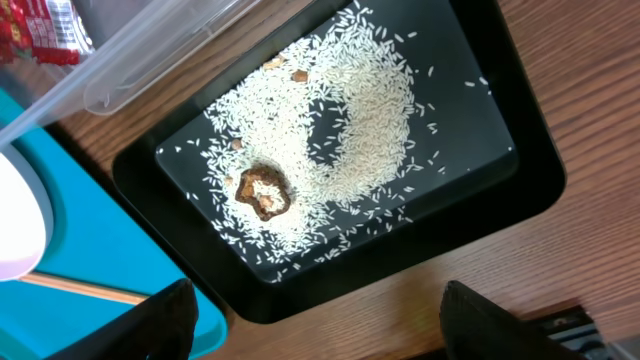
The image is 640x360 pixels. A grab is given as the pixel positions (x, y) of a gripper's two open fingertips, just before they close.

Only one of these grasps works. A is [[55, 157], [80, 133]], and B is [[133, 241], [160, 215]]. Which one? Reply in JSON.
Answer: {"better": "B", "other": "off_balance"}

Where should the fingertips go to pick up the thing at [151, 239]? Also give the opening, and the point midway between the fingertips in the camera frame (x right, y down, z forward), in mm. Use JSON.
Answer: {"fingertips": [[112, 210], [130, 197]], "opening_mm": 27, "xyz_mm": [-177, 23, 292]}

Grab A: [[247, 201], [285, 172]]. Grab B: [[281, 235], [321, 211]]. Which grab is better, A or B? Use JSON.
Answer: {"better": "A", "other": "misses"}

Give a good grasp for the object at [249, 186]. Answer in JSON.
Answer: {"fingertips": [[247, 207], [288, 165]]}

